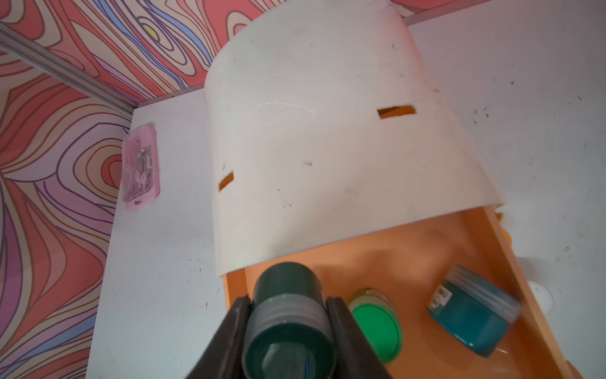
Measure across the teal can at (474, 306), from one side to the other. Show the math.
Physical size ≈ 3.4 cm
Edges: (453, 336), (491, 283)
Size in the image = √((491 - 453)² + (336 - 283)²) = 65 px
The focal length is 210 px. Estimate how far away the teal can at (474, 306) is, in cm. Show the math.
Distance = focal length × physical size / size in the image = 210 × 3.4 / 65 = 11.0 cm
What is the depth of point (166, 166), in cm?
53.5
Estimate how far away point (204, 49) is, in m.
0.489
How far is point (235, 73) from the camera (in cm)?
16.7
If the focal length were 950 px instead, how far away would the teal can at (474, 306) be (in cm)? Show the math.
Distance = focal length × physical size / size in the image = 950 × 3.4 / 65 = 49.7 cm
